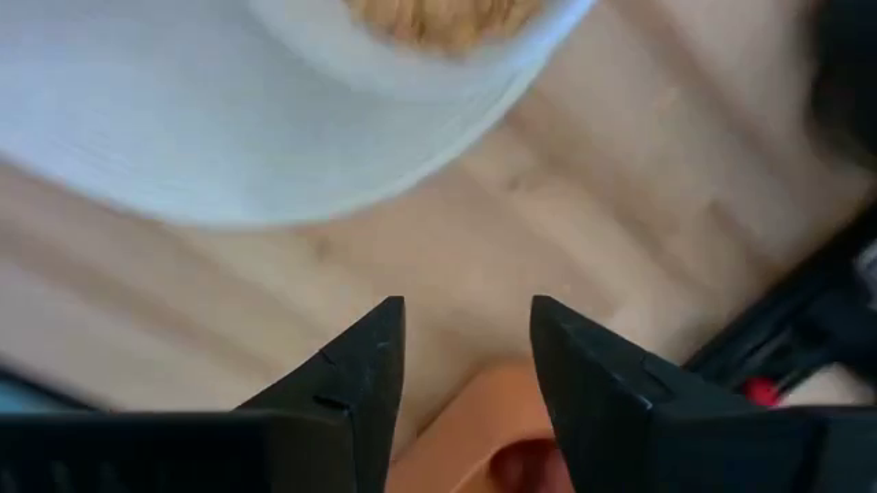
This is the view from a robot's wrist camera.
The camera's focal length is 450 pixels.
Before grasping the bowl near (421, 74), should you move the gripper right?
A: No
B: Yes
A: No

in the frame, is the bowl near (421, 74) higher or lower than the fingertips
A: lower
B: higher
B: higher

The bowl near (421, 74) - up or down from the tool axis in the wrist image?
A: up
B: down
A: up

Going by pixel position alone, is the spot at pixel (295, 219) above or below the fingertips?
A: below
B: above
B: above

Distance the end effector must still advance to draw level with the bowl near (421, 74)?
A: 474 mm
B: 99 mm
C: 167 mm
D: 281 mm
B: 99 mm

